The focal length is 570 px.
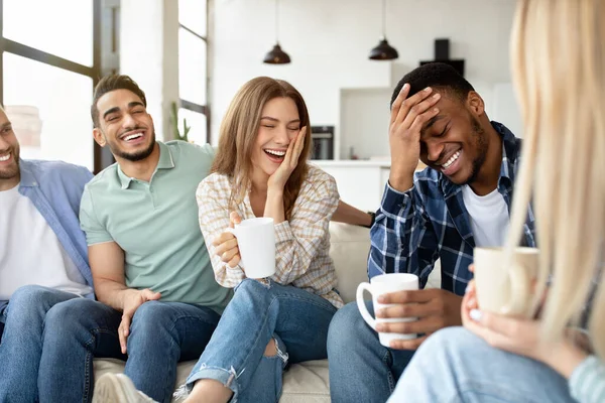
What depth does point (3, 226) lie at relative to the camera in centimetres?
180

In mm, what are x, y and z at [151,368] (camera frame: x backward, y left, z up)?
(-1359, 361, -399)

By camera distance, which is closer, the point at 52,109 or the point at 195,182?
the point at 195,182

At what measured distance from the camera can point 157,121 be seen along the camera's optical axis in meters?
4.87

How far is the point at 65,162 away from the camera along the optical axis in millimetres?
2037

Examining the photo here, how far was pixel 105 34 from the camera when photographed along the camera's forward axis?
4.62 metres

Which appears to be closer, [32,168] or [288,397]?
[288,397]

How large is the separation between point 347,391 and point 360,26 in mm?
6163

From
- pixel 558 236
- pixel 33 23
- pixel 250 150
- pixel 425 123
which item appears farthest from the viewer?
pixel 33 23

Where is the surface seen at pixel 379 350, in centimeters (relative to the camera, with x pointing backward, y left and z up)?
(-126, -17, -33)

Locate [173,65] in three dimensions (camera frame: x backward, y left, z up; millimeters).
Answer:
(-5035, 1140, 1203)

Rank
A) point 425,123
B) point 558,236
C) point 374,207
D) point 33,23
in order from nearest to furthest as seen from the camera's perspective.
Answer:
point 558,236
point 425,123
point 33,23
point 374,207

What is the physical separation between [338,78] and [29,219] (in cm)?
533

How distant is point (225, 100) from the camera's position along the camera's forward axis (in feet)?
23.2

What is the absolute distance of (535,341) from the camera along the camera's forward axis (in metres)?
0.71

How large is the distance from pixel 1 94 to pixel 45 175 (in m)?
1.55

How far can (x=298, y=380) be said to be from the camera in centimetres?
143

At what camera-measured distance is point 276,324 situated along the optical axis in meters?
1.41

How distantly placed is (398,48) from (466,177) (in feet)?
18.9

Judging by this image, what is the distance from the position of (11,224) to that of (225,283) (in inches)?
31.4

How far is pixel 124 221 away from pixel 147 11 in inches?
138

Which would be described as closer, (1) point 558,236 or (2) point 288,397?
(1) point 558,236

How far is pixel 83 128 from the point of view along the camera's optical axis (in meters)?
4.28
